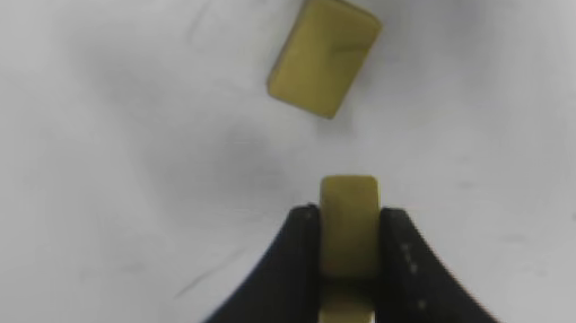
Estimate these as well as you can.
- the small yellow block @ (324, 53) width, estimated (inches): 0.8
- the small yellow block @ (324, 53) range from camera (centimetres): 14.9
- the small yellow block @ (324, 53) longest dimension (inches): 1.2
